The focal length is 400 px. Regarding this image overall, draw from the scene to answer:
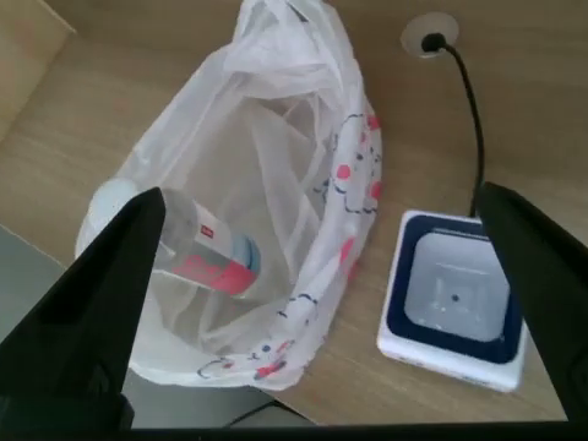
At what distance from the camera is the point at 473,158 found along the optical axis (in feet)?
1.23

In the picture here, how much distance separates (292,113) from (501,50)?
0.22 meters

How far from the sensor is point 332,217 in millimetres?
314

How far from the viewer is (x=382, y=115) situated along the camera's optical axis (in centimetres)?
42.5

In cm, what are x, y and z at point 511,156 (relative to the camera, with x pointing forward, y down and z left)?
(36.4, -5.8, -19.6)

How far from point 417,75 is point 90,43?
1.742 ft

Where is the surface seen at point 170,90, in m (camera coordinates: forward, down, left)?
(0.542, -0.177, 0.167)

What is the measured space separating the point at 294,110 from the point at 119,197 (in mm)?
203

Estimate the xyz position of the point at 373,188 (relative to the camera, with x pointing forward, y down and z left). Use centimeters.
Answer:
(37.1, -3.0, -7.3)

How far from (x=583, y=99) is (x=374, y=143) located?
0.19 metres

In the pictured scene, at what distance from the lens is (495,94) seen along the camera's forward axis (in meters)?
0.39

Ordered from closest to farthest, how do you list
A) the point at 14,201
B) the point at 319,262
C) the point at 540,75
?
the point at 319,262, the point at 540,75, the point at 14,201

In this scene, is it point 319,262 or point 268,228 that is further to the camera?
point 268,228

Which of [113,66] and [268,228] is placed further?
[113,66]

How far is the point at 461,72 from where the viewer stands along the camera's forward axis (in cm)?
40.6

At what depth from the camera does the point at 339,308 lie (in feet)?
1.19

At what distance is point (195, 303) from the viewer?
0.39m

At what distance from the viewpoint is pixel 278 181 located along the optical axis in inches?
16.42

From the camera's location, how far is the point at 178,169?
0.41 metres

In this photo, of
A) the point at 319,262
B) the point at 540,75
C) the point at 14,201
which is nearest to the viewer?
the point at 319,262

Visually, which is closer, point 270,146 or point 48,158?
point 270,146

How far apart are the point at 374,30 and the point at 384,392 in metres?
0.39

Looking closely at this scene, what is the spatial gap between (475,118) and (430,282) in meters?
0.19
